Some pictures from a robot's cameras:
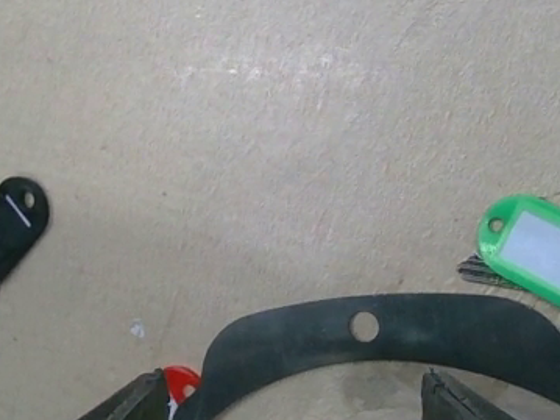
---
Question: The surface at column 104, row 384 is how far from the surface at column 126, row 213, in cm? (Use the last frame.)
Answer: Measured in 3D, the distance from the surface at column 126, row 213 to the surface at column 104, row 384 is 6 cm.

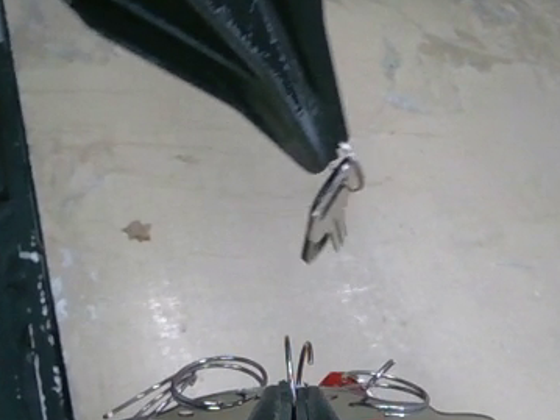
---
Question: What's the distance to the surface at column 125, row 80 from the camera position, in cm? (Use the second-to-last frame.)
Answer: The surface at column 125, row 80 sits 22 cm from the camera.

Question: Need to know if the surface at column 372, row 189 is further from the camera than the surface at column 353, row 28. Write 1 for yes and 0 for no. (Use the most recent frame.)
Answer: 0

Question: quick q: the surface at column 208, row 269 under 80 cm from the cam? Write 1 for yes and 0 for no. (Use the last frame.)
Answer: 1

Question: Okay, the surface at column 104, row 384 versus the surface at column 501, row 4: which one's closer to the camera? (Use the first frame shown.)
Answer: Of the surface at column 501, row 4 and the surface at column 104, row 384, the one nearer the lens is the surface at column 501, row 4.

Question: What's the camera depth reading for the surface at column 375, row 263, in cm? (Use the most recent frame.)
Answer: Relative to the camera, the surface at column 375, row 263 sits at a depth of 41 cm.

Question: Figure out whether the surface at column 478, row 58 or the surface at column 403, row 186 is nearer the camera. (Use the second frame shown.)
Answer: Between the surface at column 403, row 186 and the surface at column 478, row 58, the lens is nearest to the surface at column 403, row 186.

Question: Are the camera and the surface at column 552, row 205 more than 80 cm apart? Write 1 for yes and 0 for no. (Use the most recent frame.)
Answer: 0

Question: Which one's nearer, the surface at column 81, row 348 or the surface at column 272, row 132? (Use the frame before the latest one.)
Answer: The nearer to the camera, of the surface at column 81, row 348 and the surface at column 272, row 132, is the surface at column 272, row 132.

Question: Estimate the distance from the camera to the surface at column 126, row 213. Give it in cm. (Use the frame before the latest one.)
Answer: Looking through the camera, the surface at column 126, row 213 is about 22 cm away.

